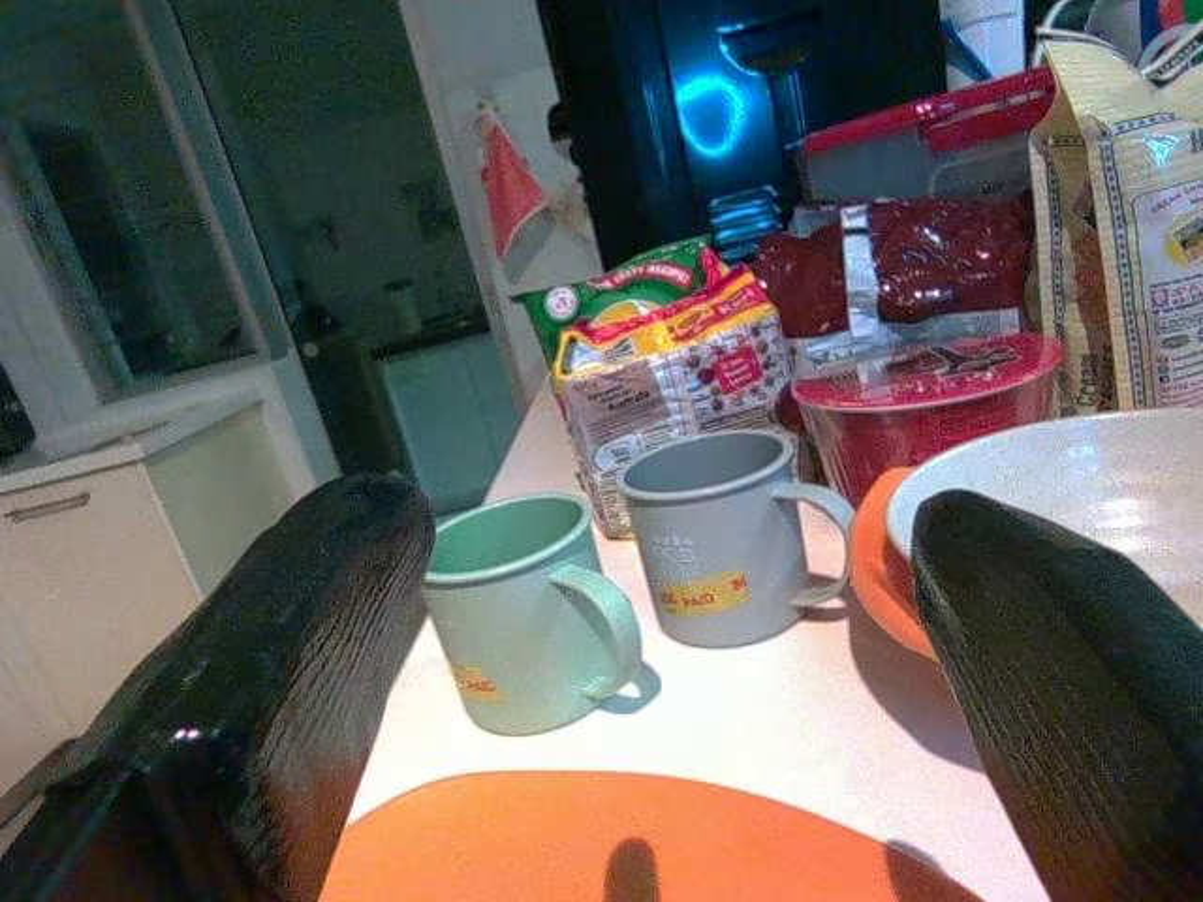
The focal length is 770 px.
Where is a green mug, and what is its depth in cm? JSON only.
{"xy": [536, 630], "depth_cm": 30.3}
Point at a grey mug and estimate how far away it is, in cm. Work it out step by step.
Location: (711, 498)
Endpoints: (644, 562), (846, 503)
Size in pixels = sqrt((846 - 644)**2 + (562 - 503)**2) = 210 px
Real size ~ 9.4 cm
Depth = focal length * real size / size in pixels = 770 * 9.4 / 210 = 34.5 cm
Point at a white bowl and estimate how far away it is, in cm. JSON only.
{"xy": [1117, 478], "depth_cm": 28.2}
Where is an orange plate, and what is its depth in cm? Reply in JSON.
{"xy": [499, 837], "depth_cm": 24.6}
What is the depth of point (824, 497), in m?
0.315
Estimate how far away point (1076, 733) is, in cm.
6.8
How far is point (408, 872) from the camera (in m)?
0.240
